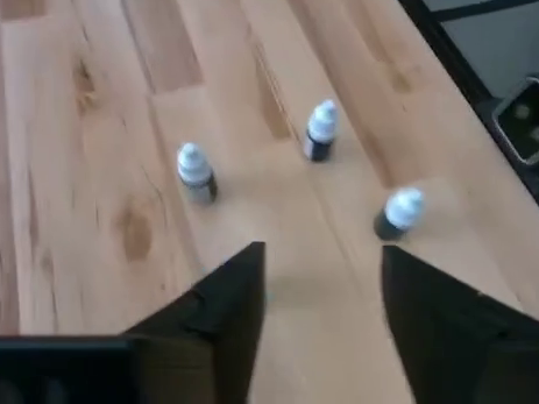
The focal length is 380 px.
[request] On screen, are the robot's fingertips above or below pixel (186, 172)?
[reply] below
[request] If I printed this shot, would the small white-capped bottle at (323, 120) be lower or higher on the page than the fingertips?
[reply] higher
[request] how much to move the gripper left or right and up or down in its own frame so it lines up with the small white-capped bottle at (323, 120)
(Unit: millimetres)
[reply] right: 5 mm / up: 23 mm
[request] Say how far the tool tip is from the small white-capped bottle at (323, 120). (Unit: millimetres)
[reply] approx. 125 mm
